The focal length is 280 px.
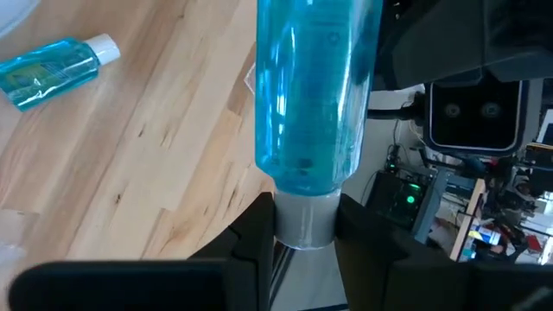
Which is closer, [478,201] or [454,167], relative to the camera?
[478,201]

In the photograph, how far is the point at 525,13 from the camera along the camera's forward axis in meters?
0.089

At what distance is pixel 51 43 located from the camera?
22.5cm

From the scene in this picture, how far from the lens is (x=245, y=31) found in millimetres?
365

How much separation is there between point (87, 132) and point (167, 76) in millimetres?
98

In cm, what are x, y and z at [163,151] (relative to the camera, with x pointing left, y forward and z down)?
(13.2, 32.6, -0.5)

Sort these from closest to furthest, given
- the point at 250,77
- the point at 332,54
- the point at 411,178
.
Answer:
1. the point at 332,54
2. the point at 250,77
3. the point at 411,178

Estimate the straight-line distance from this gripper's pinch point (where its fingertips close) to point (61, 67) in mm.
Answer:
237

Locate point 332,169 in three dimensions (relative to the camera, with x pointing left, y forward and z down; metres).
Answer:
(-0.016, 0.082, 0.004)

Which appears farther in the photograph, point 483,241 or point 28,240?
point 483,241

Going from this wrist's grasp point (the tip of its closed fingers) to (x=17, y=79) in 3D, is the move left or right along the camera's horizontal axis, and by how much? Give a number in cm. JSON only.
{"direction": "left", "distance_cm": 20.6}

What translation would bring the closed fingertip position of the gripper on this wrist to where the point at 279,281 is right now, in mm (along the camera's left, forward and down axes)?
(-14, 2070, 956)

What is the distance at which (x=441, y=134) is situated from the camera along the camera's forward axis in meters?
0.166

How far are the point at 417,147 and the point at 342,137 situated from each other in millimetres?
4014

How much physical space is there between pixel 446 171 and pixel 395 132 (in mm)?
654

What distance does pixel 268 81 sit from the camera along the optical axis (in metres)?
0.079

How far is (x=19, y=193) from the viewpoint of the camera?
9.53 inches

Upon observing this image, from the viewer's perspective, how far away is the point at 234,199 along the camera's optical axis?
1.394 ft

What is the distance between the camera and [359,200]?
2.865m

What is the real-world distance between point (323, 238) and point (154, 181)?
0.285m

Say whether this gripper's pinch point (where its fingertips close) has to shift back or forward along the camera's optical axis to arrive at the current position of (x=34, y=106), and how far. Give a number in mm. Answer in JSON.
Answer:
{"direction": "forward", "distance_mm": 119}

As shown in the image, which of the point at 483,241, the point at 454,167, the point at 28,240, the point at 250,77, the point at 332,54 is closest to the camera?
the point at 332,54

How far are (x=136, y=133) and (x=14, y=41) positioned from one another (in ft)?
0.389

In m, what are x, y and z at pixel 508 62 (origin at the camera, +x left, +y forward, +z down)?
(-0.086, 0.103, -0.035)

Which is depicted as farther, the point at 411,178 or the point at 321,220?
the point at 411,178

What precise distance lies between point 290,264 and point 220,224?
198.6 centimetres

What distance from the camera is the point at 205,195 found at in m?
0.384
